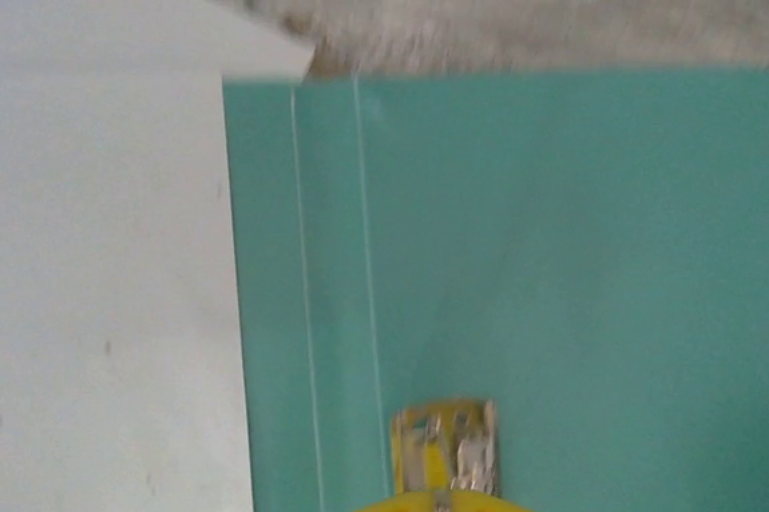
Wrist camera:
Question: To keep the thin teal-green card folder from colliding with the metal clip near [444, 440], which sideways direction in the image should it not be moved, right or left? Answer in JSON.
Answer: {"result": "left"}

Question: If a divider is placed between the thin teal-green card folder and the metal clip, on which side of it in the image does the metal clip end up, left or right? Answer in JSON.
Answer: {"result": "left"}

